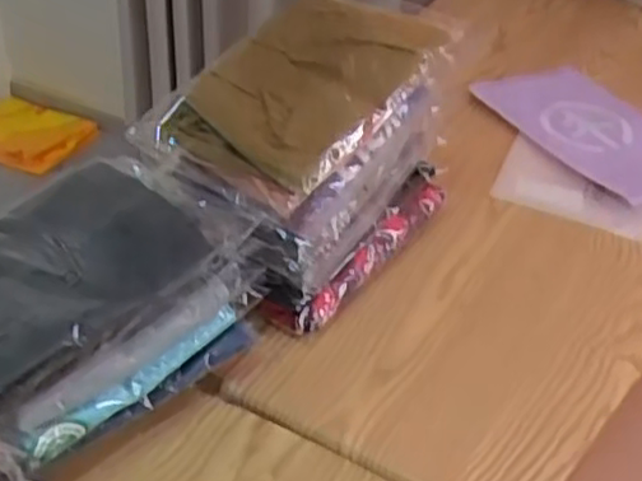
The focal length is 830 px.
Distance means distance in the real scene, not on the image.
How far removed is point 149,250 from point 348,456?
242 millimetres

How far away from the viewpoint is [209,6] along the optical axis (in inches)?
77.04

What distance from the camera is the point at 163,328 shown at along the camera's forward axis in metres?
0.648

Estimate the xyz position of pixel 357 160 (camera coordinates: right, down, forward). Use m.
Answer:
(0.035, -0.076, 0.794)

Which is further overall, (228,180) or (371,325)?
(371,325)

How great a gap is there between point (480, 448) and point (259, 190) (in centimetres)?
29.5

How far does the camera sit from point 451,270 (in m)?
0.900

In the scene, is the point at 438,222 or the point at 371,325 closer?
the point at 371,325

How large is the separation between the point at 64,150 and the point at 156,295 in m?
1.905

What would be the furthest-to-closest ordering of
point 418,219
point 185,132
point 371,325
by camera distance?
point 418,219, point 371,325, point 185,132

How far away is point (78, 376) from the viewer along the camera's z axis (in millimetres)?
608

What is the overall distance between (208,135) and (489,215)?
0.391 metres

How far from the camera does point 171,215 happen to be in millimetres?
687

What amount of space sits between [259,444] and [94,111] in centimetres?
198.4

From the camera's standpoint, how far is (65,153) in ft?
7.978

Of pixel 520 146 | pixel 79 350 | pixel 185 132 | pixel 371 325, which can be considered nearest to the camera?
pixel 79 350

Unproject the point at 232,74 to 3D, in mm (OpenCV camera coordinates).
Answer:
(-81, -151, 756)

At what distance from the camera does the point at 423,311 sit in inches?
33.47

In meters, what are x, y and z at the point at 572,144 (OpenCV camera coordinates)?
(0.340, -0.130, 1.134)

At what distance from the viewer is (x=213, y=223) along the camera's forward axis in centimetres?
73.5

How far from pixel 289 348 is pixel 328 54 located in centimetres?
27.8

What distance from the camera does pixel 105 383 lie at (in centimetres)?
63.2

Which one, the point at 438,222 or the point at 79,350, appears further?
the point at 438,222
